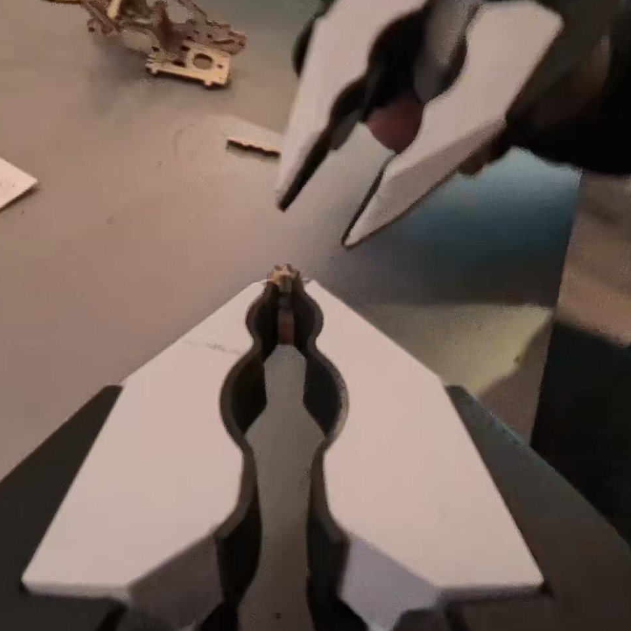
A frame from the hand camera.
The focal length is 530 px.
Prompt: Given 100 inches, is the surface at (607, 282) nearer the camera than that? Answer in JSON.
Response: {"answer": true}

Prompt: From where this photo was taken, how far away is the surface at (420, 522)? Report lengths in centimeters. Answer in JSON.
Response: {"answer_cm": 7.0}

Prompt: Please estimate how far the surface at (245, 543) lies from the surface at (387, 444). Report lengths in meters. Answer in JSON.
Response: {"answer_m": 0.026}

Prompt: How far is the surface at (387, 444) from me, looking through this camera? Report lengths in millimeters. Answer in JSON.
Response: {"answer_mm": 83}

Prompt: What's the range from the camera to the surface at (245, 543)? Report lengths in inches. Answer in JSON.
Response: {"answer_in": 2.8}

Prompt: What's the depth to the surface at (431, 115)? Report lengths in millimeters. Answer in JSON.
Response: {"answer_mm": 174}

